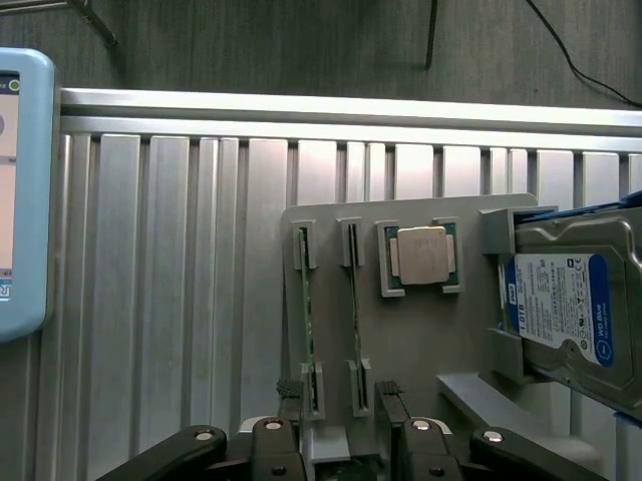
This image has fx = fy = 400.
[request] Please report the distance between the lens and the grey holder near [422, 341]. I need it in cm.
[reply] 31.3 cm
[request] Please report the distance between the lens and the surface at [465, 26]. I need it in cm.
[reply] 122.4 cm
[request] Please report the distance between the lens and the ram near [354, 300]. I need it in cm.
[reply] 29.7 cm
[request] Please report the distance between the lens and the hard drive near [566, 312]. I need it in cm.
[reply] 23.2 cm
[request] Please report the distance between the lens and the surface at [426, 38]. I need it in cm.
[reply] 121.6 cm
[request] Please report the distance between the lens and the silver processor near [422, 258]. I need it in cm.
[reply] 30.1 cm
